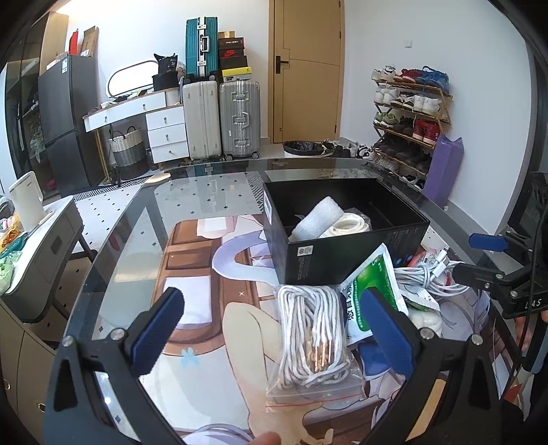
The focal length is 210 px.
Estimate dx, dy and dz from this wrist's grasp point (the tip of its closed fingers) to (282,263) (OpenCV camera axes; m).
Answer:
(0.009, -0.002, 0.062)

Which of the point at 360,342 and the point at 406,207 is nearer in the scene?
the point at 360,342

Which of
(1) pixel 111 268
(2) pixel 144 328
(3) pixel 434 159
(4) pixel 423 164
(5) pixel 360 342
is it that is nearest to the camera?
(2) pixel 144 328

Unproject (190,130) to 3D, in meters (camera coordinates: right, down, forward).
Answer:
(-0.699, -0.836, 1.570)

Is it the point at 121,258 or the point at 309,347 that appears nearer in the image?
the point at 309,347

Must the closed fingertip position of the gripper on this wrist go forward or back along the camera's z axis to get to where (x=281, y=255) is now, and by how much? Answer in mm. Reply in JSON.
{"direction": "forward", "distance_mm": 62}

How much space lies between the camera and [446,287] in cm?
17.3

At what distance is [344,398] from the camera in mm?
121

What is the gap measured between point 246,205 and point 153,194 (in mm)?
220

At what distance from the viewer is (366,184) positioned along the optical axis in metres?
0.288

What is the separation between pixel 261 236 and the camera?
29.0 centimetres

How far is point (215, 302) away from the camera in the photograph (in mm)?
201

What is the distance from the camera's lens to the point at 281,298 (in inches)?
7.02

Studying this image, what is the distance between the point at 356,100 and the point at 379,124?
2.605ft

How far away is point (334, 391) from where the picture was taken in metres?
0.128

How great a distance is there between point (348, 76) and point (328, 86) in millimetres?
294

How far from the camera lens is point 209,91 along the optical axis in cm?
141.1

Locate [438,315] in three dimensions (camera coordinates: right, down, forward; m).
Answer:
(0.162, 0.086, 0.144)

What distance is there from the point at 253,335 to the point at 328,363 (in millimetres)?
73

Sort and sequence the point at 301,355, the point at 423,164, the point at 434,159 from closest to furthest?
1. the point at 301,355
2. the point at 434,159
3. the point at 423,164

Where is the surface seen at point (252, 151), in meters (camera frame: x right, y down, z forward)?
(-0.186, -0.704, 1.839)

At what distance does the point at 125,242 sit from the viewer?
278 mm

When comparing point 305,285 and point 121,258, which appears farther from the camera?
point 121,258

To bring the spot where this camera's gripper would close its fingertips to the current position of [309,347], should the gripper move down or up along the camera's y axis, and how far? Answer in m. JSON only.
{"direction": "down", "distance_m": 0.060}

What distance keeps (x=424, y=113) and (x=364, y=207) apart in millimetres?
1367

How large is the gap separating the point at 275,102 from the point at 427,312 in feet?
7.952

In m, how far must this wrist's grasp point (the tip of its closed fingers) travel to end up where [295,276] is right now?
0.062
